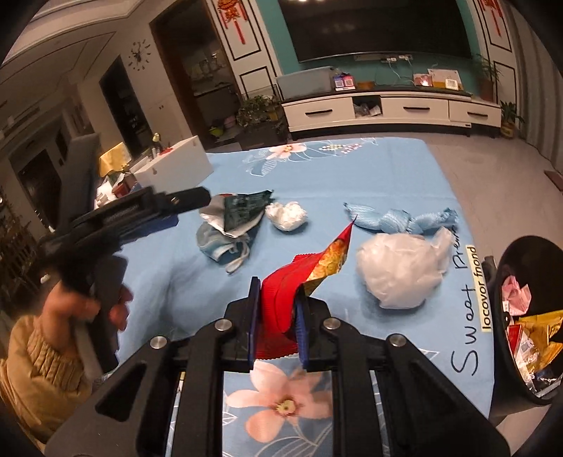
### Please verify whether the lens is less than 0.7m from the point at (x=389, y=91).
No

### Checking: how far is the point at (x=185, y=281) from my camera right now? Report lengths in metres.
0.28

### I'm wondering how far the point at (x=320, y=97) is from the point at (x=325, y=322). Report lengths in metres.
1.81

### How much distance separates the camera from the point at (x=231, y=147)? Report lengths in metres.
2.42

